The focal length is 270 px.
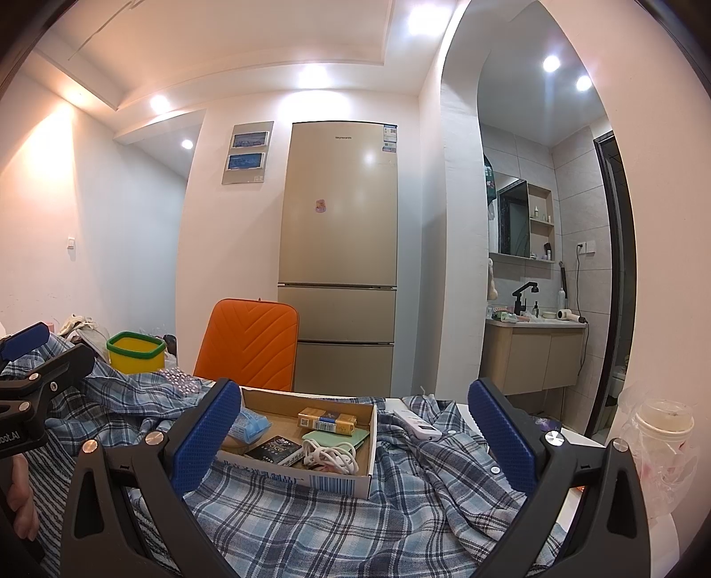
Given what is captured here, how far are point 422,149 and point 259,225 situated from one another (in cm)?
121.5

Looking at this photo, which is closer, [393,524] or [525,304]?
[393,524]

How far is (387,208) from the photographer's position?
117.5cm

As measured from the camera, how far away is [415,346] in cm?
172.3

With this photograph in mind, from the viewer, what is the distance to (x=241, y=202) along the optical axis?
5.407 ft

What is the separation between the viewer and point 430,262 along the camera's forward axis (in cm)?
151.9

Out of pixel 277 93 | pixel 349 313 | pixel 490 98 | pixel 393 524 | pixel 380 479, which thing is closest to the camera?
pixel 393 524

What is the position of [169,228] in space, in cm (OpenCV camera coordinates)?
(-243.8, -93.7, 288.8)

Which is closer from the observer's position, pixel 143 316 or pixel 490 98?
pixel 490 98

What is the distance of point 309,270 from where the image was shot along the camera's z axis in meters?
1.18

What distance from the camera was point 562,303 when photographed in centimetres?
157.4

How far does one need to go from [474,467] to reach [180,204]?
405.1 cm

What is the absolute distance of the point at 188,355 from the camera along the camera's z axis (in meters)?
1.69

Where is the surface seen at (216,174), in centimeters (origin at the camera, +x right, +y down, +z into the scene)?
(-99.9, -90.4, 163.2)

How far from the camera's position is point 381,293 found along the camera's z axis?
3.904 feet

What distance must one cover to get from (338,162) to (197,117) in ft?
5.77

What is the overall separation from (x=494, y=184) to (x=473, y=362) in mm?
996
